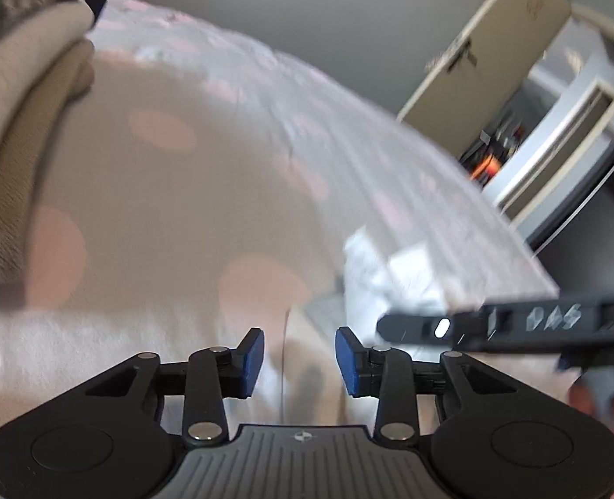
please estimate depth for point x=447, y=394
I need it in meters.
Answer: 0.080m or so.
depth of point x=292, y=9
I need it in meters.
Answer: I'd say 1.312m.
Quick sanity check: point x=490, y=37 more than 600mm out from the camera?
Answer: yes
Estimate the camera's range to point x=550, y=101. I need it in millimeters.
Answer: Close to 3193mm.
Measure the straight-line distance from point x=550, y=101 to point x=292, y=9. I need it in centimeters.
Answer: Estimated: 396.0cm.
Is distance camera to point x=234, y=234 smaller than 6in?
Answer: no
